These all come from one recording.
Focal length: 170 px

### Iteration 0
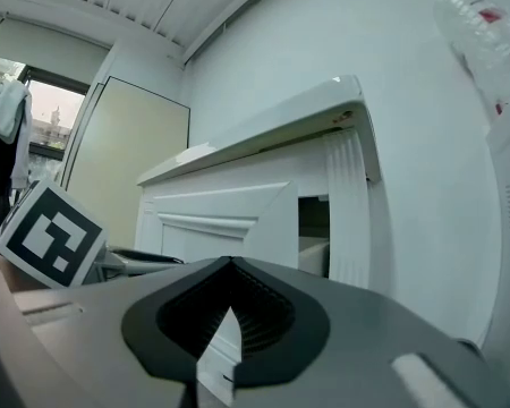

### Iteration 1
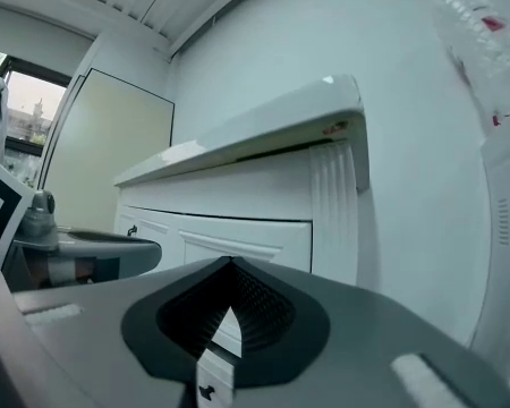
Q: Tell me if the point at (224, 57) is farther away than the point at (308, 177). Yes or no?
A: yes
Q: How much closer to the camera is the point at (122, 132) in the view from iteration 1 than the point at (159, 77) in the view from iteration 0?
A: 0.54 m
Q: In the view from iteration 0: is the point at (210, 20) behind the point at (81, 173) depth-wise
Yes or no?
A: yes
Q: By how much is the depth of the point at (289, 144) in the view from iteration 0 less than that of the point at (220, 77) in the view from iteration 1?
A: 0.80 m
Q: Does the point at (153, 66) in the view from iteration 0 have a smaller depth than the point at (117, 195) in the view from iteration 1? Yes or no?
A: no
